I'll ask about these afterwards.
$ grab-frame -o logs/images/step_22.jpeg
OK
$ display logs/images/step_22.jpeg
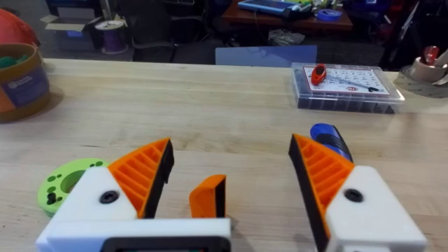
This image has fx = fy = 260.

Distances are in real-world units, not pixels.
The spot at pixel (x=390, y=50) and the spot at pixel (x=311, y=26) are 1.5 metres apart.
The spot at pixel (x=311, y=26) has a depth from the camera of 1.3 metres.
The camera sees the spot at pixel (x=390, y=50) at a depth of 2.4 metres.
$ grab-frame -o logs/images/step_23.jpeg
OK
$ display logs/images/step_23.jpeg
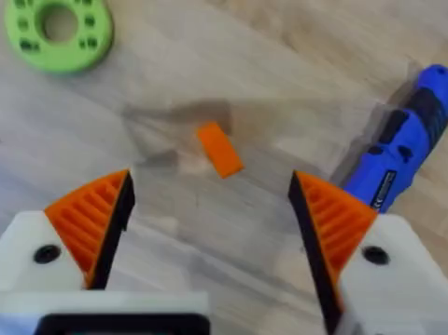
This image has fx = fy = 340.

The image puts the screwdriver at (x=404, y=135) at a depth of 0.3 metres.
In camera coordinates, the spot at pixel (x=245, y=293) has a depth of 0.4 metres.
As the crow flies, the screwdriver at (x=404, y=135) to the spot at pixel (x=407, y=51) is 0.1 metres.
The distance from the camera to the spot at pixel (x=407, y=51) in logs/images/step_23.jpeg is 0.4 metres.
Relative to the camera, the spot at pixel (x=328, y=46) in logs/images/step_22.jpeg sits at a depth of 3.0 metres.
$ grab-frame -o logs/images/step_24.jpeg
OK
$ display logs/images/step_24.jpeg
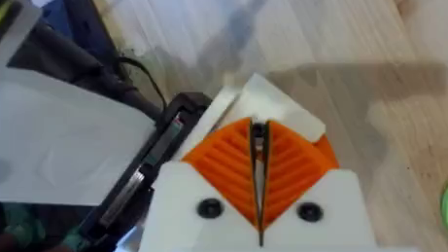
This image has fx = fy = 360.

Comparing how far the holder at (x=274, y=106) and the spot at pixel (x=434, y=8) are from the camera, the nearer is the holder at (x=274, y=106).
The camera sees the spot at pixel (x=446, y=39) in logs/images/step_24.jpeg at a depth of 0.3 metres.
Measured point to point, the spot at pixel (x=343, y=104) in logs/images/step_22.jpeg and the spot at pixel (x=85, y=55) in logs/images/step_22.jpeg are 2.8 metres apart.
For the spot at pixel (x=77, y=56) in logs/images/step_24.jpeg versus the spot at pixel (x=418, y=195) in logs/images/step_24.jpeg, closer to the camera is the spot at pixel (x=77, y=56) in logs/images/step_24.jpeg.
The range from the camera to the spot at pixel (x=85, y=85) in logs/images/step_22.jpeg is 0.6 metres.
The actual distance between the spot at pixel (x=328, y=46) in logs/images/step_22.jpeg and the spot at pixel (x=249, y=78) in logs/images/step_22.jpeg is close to 2.8 metres.
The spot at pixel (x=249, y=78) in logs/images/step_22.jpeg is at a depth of 0.6 metres.
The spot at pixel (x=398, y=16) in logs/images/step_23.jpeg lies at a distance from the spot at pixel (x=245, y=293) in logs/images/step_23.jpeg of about 0.3 metres.
